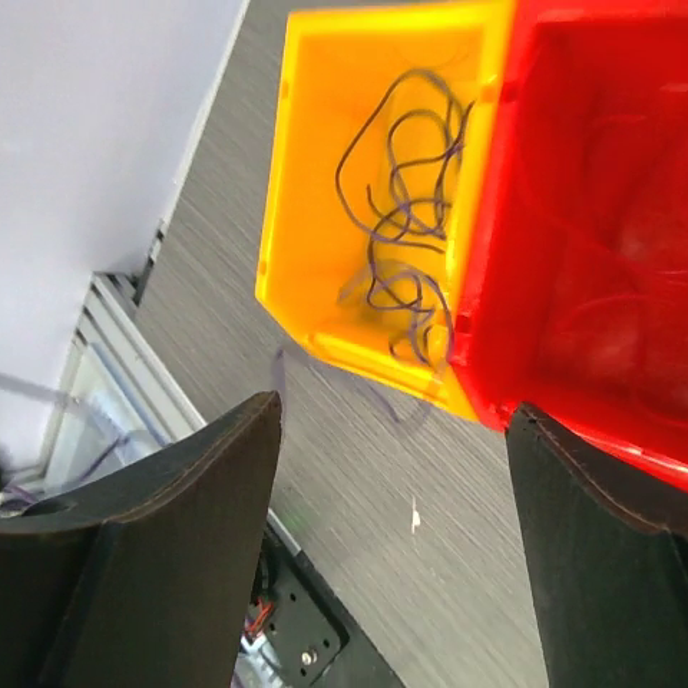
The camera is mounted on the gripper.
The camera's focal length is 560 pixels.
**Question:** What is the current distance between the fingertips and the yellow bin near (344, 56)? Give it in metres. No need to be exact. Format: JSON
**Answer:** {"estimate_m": 0.20}

